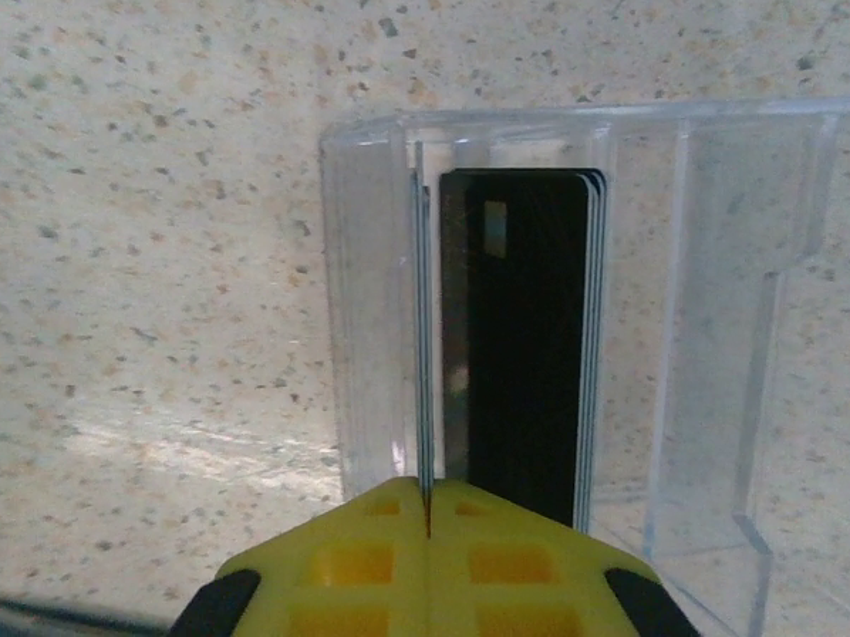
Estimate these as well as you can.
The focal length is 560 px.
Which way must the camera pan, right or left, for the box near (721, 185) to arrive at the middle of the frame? right
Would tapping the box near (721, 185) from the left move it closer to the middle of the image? no
